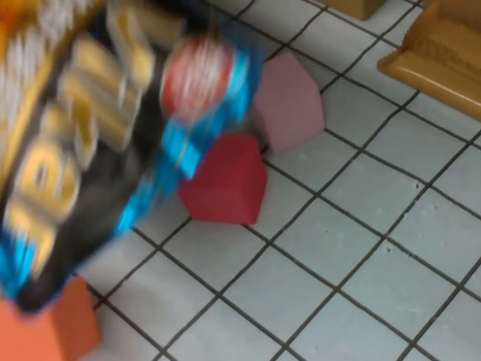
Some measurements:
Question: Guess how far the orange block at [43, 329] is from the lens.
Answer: 27.0 cm

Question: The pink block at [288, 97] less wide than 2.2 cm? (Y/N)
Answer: N

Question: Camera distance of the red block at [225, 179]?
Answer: 31.6 cm

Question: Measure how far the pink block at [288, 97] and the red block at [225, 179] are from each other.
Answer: 6.3 cm

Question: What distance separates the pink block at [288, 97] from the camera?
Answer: 34.3 cm

